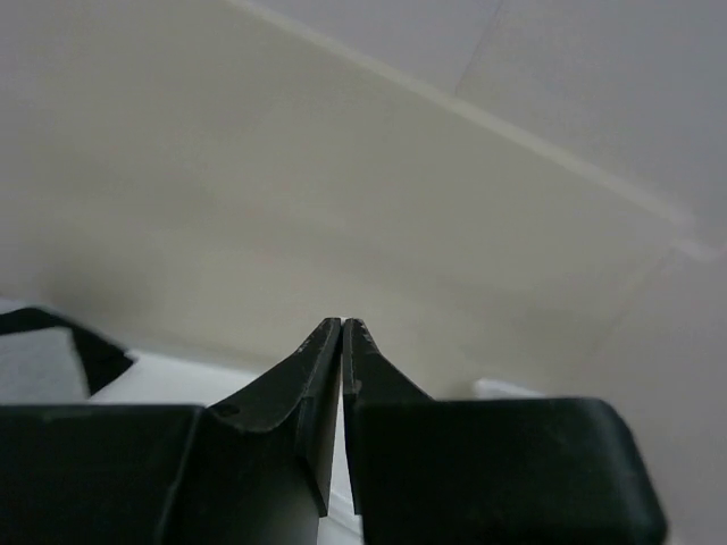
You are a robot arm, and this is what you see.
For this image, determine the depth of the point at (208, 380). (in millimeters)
That's 725 millimeters.

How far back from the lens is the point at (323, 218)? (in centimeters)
Roughly 69.8 centimeters from the viewpoint.

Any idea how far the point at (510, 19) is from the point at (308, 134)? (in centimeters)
approx 31.6 centimeters

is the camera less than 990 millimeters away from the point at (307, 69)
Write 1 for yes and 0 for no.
1

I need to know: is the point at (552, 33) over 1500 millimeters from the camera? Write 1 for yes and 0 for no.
0

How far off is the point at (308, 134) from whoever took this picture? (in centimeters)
The camera is 63.0 centimeters from the point at (308, 134).

